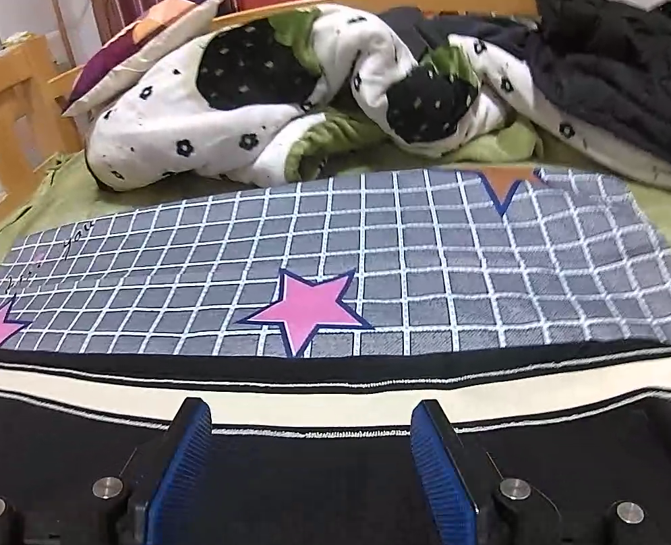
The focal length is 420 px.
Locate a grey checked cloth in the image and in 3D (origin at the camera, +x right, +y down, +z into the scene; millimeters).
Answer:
[371, 247], at (39, -27, 449)

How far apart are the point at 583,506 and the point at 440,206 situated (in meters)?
0.37

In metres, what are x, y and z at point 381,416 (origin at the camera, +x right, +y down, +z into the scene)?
(0.033, 0.100, 0.278)

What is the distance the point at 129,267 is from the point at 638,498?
0.58 meters

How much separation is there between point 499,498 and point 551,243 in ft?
1.35

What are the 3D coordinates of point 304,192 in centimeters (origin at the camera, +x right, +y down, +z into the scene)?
(-4.0, -10.5, 54.0)

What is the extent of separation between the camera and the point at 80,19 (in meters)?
1.72

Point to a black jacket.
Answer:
(661,92)

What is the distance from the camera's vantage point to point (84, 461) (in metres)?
0.26

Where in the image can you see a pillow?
(148, 38)

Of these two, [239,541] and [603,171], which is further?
[603,171]

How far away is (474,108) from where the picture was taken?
57.8 cm

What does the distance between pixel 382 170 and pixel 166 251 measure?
0.33 meters

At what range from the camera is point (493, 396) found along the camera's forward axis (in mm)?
271

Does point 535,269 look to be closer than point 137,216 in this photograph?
Yes

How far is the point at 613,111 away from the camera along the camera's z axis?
48.4 centimetres

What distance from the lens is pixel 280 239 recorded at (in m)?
0.48

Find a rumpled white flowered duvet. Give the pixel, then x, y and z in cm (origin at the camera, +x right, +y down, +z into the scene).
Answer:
(276, 112), at (-7.9, -22.5, 54.8)

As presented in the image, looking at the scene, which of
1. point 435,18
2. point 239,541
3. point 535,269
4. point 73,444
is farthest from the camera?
point 435,18

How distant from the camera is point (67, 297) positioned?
46.5cm

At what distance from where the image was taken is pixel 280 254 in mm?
464
